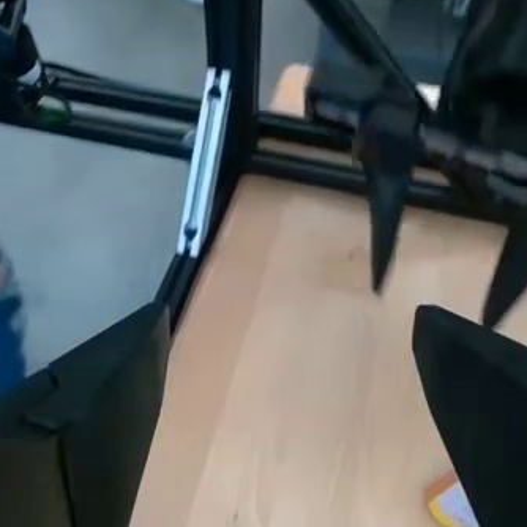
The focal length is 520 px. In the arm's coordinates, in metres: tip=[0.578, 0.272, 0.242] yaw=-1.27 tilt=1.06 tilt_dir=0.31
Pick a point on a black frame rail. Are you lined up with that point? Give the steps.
Black frame rail: pixel (242, 98)
Spot straight below the gripper: below the image
Error right in the image ≈ -0.020 m
Error up in the image ≈ 0.314 m
Image right, in the arm's axes = (cos(yaw), sin(yaw)) = (cos(-1.27), sin(-1.27)) = (0.296, -0.955)
Image up, in the arm's axes = (-sin(yaw), cos(yaw)) = (0.955, 0.296)
Move = error right · image right + error up · image up = -0.020 · (0.296, -0.955) + 0.314 · (0.955, 0.296) = (0.294, 0.112) m
Target = tip + move = (0.578, 0.272) + (0.294, 0.112) = (0.872, 0.384) m
Distance to move = √(0.294² + 0.112²) = 0.315 m
Lined up (within 0.02 m)? 0.315 ≥ 0.02, so no
